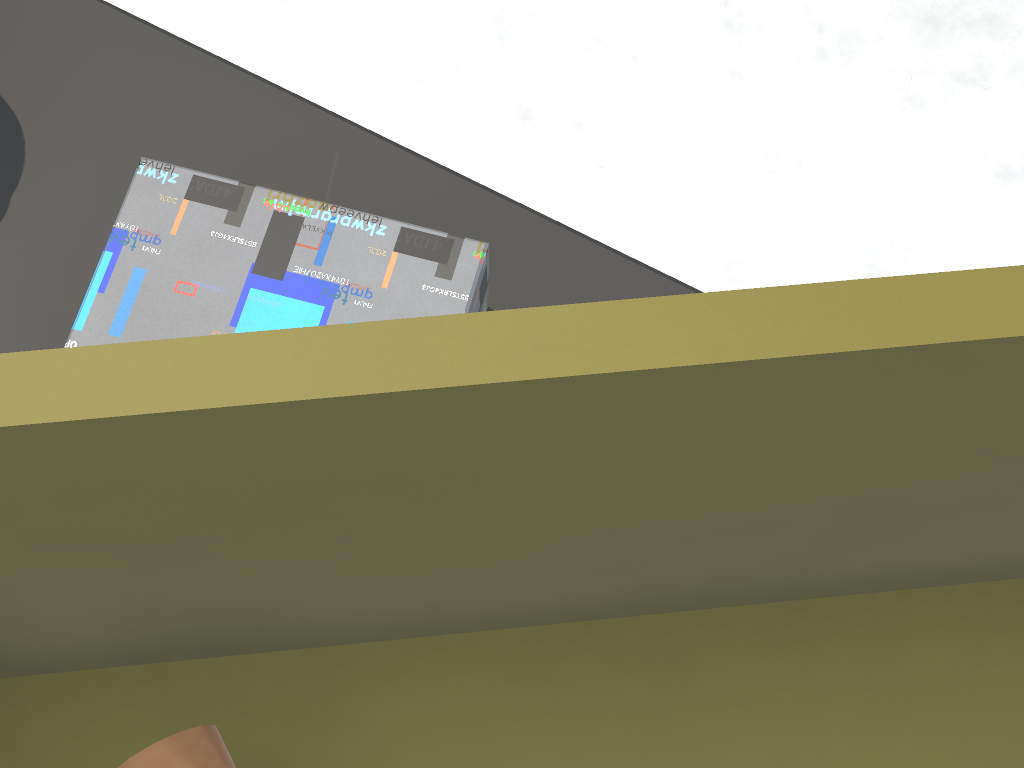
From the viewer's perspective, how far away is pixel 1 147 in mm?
381

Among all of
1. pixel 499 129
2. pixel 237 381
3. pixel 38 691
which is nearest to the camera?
pixel 237 381

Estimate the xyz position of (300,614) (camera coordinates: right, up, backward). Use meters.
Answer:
(-0.044, -0.048, -0.297)

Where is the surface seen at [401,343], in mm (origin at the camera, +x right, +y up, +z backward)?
(-14, 5, -181)

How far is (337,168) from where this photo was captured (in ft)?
1.248

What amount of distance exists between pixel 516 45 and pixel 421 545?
45.79 inches

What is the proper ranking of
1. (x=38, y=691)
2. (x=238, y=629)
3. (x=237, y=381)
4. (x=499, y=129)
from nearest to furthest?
(x=237, y=381)
(x=238, y=629)
(x=38, y=691)
(x=499, y=129)

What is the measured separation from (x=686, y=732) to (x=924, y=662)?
0.059 m

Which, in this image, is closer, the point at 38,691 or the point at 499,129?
the point at 38,691

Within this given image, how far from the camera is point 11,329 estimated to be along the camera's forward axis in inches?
14.29

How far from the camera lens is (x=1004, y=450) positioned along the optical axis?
0.233m

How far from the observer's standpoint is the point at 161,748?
0.950ft

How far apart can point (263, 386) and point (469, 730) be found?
0.170 metres

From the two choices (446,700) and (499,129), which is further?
(499,129)

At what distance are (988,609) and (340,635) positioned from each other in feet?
0.501

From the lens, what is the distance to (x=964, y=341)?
18.2cm

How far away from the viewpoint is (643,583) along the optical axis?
303 mm

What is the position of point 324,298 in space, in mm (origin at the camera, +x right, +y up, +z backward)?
(-43, 20, -326)

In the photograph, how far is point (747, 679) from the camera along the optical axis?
333 mm

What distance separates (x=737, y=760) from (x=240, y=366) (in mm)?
192

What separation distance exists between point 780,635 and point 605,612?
0.043m

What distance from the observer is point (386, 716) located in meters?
0.328

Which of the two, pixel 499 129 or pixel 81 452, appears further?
pixel 499 129
